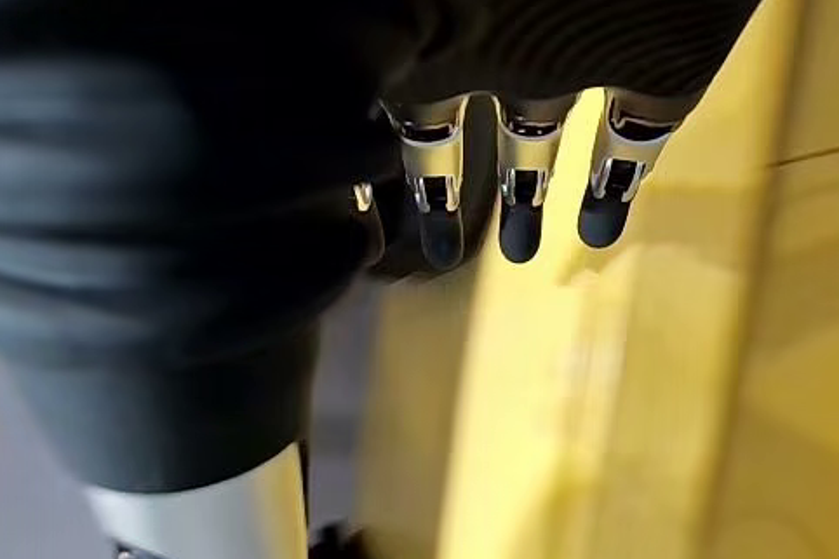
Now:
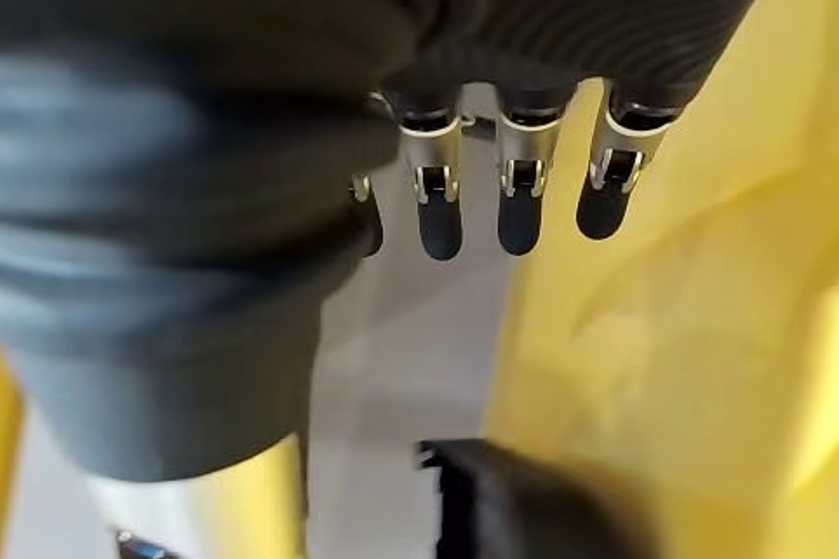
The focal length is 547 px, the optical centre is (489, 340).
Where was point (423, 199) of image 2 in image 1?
on the gripper
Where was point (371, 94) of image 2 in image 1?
on the gripper
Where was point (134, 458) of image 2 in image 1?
on the gripper
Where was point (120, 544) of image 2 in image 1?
on the gripper
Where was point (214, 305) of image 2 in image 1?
on the gripper
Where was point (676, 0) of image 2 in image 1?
on the gripper
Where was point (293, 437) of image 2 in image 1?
on the gripper
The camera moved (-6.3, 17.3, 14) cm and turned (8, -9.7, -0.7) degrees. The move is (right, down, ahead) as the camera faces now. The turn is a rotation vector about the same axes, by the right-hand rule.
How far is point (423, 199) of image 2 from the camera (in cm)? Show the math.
Same point in image 1: it moves with the camera, so can't triangulate
Estimated depth ≈ 16.6 cm
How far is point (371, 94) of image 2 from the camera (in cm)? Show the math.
Same point in image 1: it moves with the camera, so can't triangulate
Estimated depth ≈ 5.9 cm
